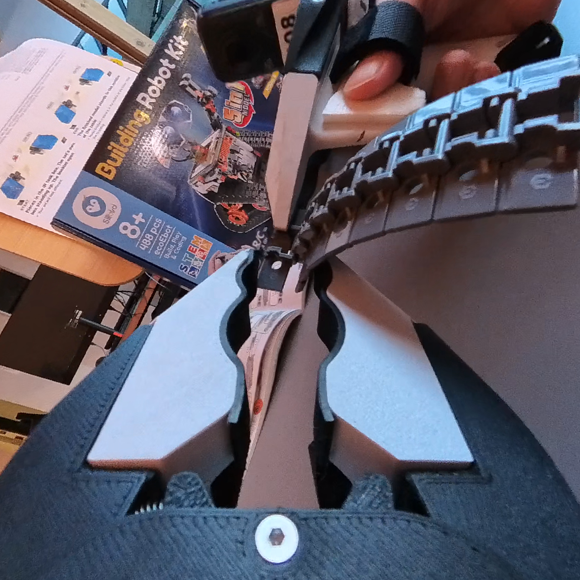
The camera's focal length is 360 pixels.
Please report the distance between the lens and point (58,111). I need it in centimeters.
51.2 cm

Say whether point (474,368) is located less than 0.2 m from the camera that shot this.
yes

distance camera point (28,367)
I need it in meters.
1.504 m

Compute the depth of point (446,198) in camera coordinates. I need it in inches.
2.8 in

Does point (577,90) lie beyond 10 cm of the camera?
no

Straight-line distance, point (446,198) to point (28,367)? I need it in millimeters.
1845 mm

